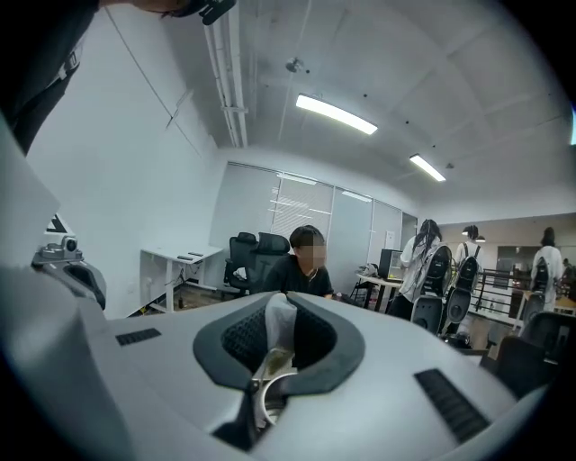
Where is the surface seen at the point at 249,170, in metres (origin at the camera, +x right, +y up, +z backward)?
(-0.718, 1.091, -2.456)

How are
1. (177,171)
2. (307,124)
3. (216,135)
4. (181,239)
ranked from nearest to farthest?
(177,171)
(181,239)
(216,135)
(307,124)

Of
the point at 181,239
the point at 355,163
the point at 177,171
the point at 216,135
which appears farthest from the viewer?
the point at 355,163

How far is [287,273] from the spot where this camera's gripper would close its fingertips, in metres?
0.714

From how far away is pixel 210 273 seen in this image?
217.1 cm

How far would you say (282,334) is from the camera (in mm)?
88

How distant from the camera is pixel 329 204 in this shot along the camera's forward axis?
2.657 meters

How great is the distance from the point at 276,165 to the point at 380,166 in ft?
8.744

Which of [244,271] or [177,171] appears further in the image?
[244,271]

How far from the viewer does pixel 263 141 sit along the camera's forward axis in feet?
8.133

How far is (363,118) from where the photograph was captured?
1.414m

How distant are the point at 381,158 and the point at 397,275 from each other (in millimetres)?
2915

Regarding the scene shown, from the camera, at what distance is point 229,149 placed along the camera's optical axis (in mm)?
2365

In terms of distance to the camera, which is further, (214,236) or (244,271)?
(214,236)

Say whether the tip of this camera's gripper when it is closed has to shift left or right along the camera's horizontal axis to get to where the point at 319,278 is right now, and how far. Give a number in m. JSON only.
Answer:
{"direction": "right", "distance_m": 0.217}

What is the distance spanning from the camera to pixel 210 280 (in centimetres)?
215.5

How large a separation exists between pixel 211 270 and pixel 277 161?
7.801 feet

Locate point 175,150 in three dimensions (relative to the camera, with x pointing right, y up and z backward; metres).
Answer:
(-1.329, 0.915, -1.228)

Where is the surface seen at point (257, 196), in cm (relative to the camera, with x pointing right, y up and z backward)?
(-54.1, 56.6, -245.0)

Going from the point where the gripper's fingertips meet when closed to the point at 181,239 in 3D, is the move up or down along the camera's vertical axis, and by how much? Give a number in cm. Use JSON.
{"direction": "down", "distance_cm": 12.9}

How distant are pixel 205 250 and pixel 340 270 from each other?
2460 mm

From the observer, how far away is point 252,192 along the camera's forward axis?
243.9cm

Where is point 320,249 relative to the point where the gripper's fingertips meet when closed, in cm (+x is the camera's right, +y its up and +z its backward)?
(19.6, -7.4, -63.8)

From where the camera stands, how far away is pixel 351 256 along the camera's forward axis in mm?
2656

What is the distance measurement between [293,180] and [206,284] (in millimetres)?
2536

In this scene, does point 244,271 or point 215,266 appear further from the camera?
point 215,266

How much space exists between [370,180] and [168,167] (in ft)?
12.268
